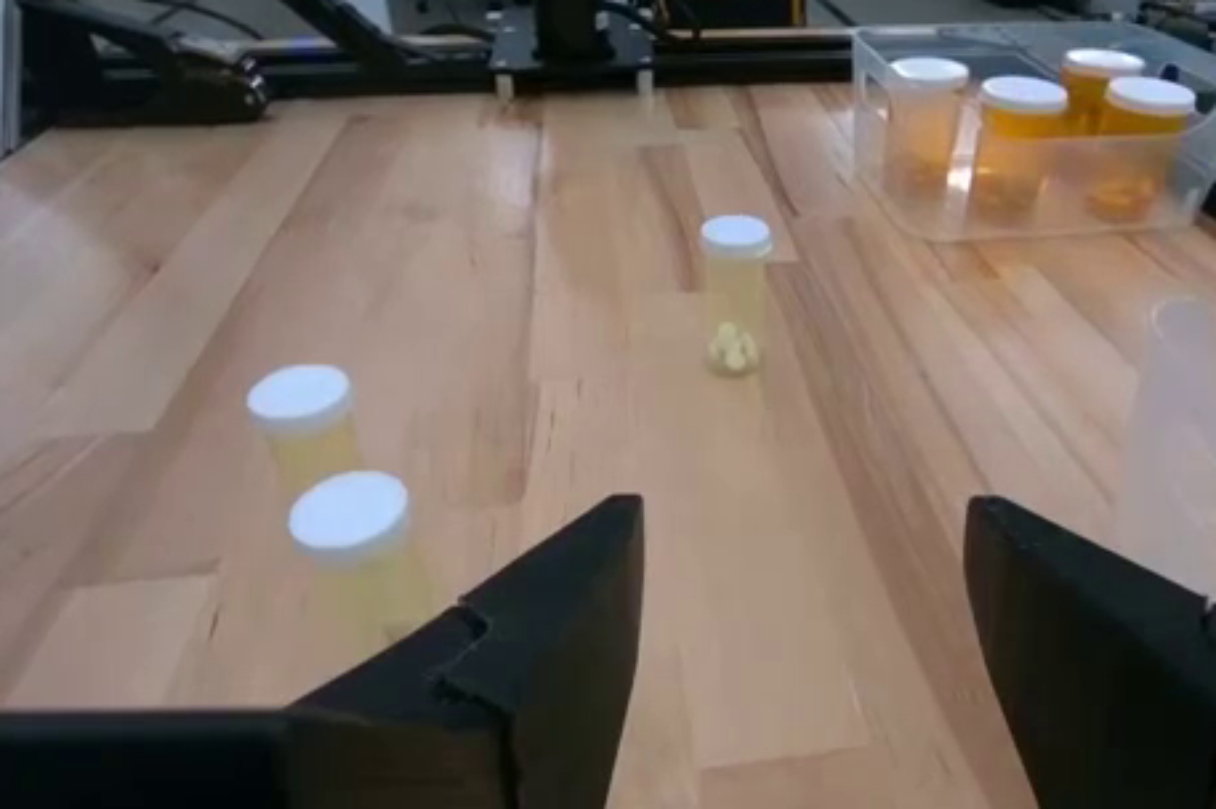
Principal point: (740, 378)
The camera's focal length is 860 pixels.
in camera coordinates (x forward, y left, z up), what is the position of the bottle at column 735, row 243? use cm.
32.8, 0.1, 5.1
